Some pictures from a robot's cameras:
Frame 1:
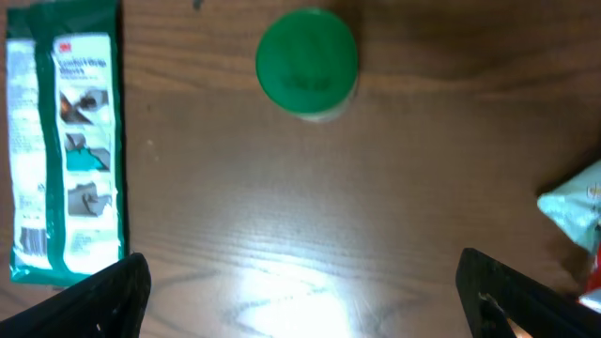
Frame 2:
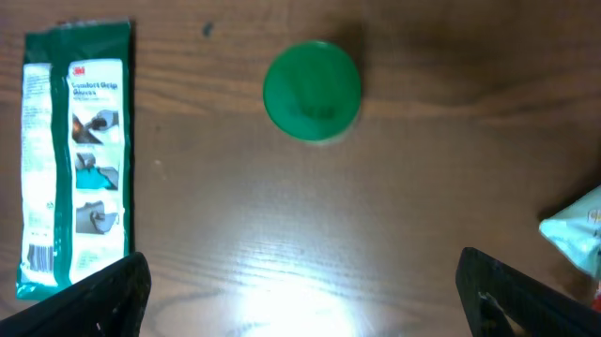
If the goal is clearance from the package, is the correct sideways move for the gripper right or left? left
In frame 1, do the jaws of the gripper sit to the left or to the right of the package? left
